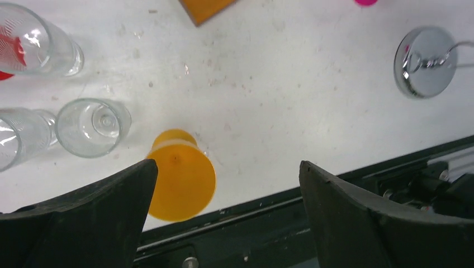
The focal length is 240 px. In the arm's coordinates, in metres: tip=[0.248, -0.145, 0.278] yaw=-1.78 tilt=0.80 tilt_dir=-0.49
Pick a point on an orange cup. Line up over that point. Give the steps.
Orange cup: pixel (185, 188)
Going straight down, the gripper lands at: (189, 126)
Error right in the picture: about -0.019 m
Error up in the picture: about -0.050 m
Picture right, in the arm's axes = (cos(yaw), sin(yaw)) = (cos(-1.78), sin(-1.78)) = (-0.208, -0.978)
Picture up, in the arm's axes = (-sin(yaw), cos(yaw)) = (0.978, -0.208)
Move = error right * picture right + error up * picture up = -0.019 * (-0.208, -0.978) + (-0.050) * (0.978, -0.208) = (-0.045, 0.029) m
Target = tip + move = (0.248, -0.145) + (-0.045, 0.029) = (0.203, -0.116) m
Length of the move = sqrt((-0.045)^2 + 0.029^2) = 0.054 m
Lined up before moving (within 0.02 m)? 0.054 >= 0.02, so no
